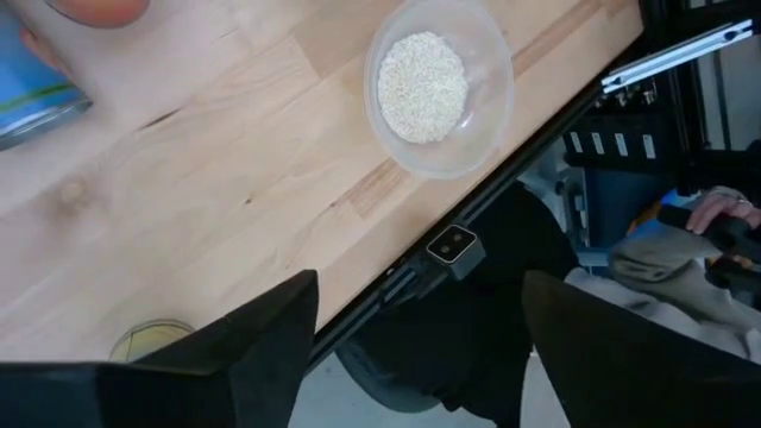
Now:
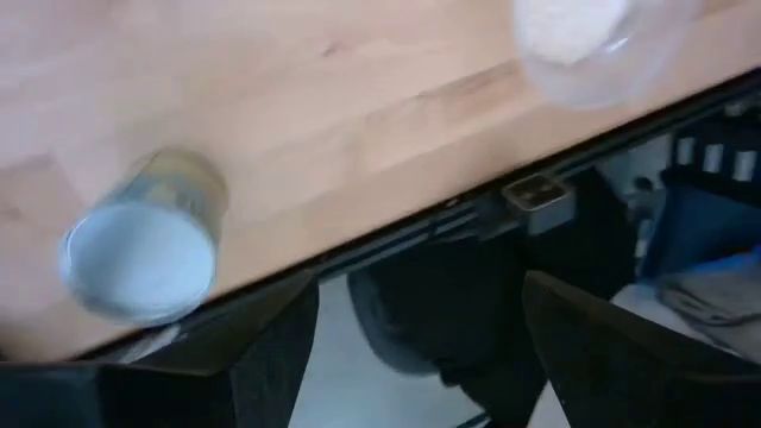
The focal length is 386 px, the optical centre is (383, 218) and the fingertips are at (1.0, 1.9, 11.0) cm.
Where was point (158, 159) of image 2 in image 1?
[135, 335]
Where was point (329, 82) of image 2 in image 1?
[257, 222]
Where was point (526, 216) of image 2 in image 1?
[449, 267]
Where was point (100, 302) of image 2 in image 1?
out of view
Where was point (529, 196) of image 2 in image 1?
[447, 249]
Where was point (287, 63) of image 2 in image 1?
[217, 223]
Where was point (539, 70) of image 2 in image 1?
[414, 159]
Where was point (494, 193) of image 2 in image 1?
[421, 252]
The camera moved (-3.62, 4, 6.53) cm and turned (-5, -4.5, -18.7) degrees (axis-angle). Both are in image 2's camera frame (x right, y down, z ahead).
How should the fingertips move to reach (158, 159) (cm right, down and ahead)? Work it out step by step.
In image 1: (135, 335)
Lens distortion: small
Without the rotation = (135, 335) rotated by (5, 4.5, 18.7) degrees = (161, 220)
Disparity in y = 220 - 159 = 61 px
Pixels from centre = 220 - 218 = 2 px
Depth = (focal length · move down - pixels from centre · move ahead) / disparity = (386 · 4 - 2 · 6.53) / 61 = (1544 - 13.06) / 61 = 1530.94 / 61 = 25.1 cm
Right of the camera ≈ -14.8 cm
Down from the camera ≈ -3.8 cm
Offset = (right, down, depth) - fingertips = (-14.8, -3.8, 25.1) - (1.0, 1.9, 11.0) = (-15.8, -5.7, 14.1) cm
Between the fingers? no
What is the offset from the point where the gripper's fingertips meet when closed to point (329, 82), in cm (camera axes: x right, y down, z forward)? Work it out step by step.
In image 1: (257, 222)
Lens distortion: small
Without the rotation = (257, 222) rotated by (5, 4.5, 18.7) degrees = (299, 154)
Disparity in y = 154 - 82 = 72 px
Pixels from centre = 154 - 218 = -64 px
Depth = (focal length · move down - pixels from centre · move ahead) / disparity = (386 · 4 - (-64) · 6.53) / 72 = (1544 - (-417.92)) / 72 = 1961.92 / 72 = 27.2 cm
Right of the camera = (x - centre x) · depth / focal length = (329 - 383) · 27.2 / 386 = -3.8 cm
Down from the camera = (y - centre y) · depth / focal length = (82 - 218) · 27.2 / 386 = -9.6 cm
Offset = (right, down, depth) - fingertips = (-3.8, -9.6, 27.2) - (1.0, 1.9, 11.0) = (-4.8, -11.5, 16.2) cm
Between the fingers? no
